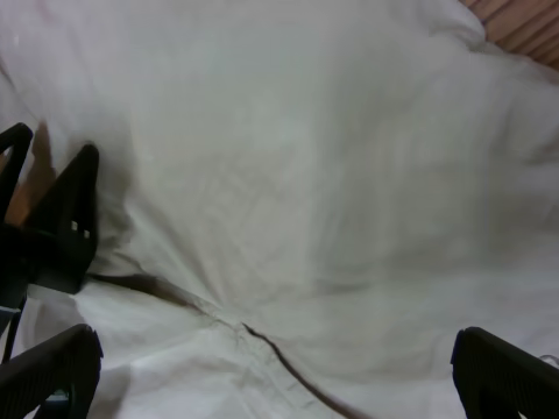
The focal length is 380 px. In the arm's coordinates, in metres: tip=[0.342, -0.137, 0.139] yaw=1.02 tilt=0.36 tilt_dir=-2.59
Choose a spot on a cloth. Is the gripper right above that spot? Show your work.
Cloth: at (349, 175)
Where the gripper would land: (354, 203)
Offset right in the picture ≈ -0.003 m
Offset up in the picture ≈ 0.017 m
Picture right, in the arm's axes = (cos(yaw), sin(yaw)) = (cos(1.02), sin(1.02)) = (0.523, 0.852)
Picture up, in the arm's axes = (-sin(yaw), cos(yaw)) = (-0.852, 0.523)
Move = offset right · picture right + offset up · picture up = -0.003 · (0.523, 0.852) + 0.017 · (-0.852, 0.523) = (-0.016, 0.006) m
New position = tip + move = (0.342, -0.137) + (-0.016, 0.006) = (0.326, -0.131) m
Length of the move = √((-0.016)² + 0.006²) = 0.017 m
Lined up (within 0.02 m)? 0.017 < 0.02, so yes
